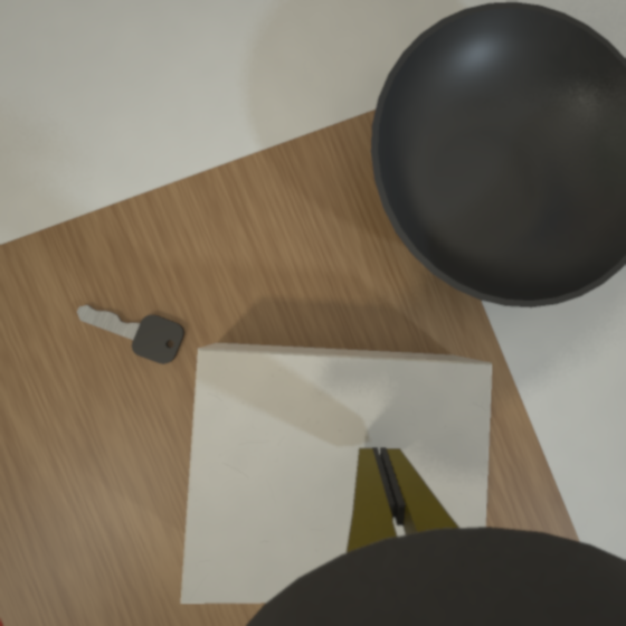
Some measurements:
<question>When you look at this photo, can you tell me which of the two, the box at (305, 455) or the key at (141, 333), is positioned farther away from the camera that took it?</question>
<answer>My answer is the key.</answer>
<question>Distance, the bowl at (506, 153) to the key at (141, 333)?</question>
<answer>The distance is about 21cm.</answer>
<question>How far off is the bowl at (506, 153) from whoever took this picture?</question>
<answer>I'd say 17cm.</answer>
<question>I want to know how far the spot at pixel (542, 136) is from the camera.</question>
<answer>It's about 17cm away.</answer>
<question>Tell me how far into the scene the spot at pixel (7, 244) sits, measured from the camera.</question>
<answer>15cm.</answer>
